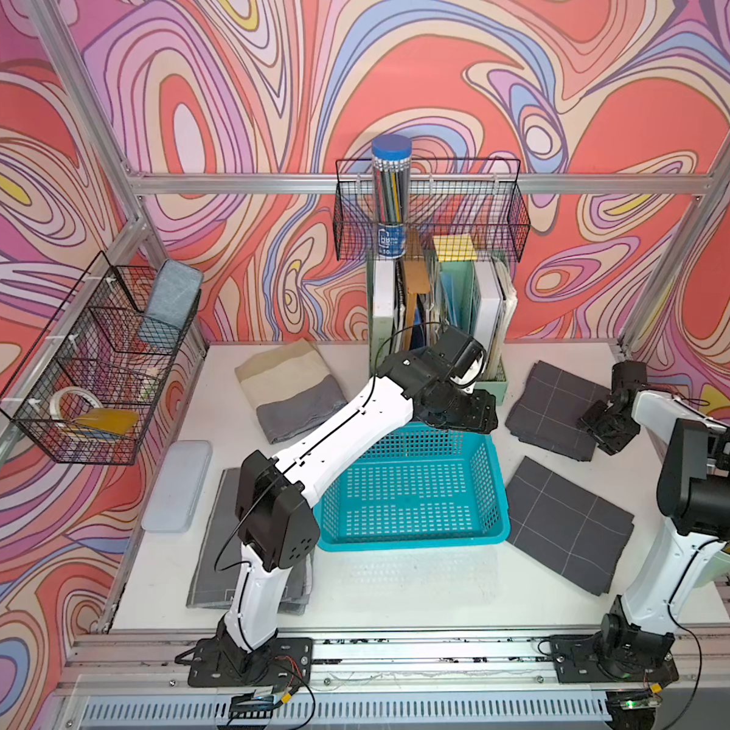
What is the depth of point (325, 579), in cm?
84.7
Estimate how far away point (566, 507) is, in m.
0.918
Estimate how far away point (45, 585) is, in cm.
70.7
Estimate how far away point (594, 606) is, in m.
0.814
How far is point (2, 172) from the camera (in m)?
0.637
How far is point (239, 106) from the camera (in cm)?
82.1
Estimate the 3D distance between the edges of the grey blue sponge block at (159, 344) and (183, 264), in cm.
15.4
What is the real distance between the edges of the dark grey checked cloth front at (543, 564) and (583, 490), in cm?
18.2
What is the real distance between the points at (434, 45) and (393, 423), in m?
0.661
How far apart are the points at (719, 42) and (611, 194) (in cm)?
28.1
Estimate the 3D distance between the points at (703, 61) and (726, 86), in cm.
6.8
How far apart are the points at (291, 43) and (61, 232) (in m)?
0.502
